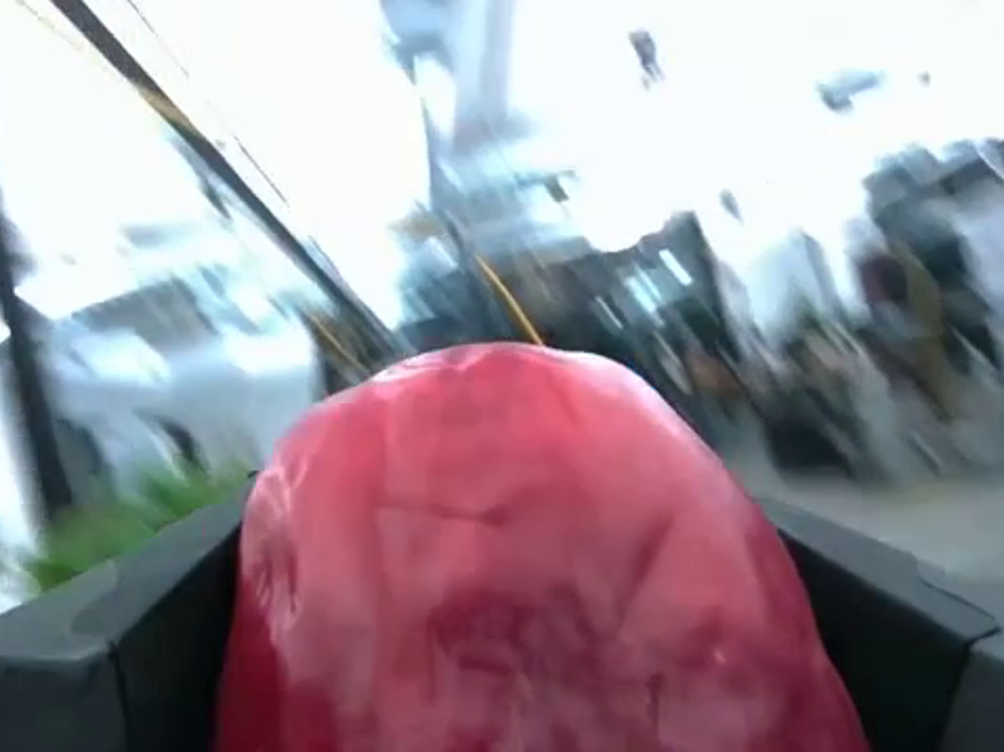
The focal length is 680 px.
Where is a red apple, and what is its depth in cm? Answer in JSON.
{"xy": [517, 557], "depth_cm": 6.7}
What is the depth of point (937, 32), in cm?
367.1
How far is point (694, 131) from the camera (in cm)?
412.1
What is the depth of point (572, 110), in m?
4.239
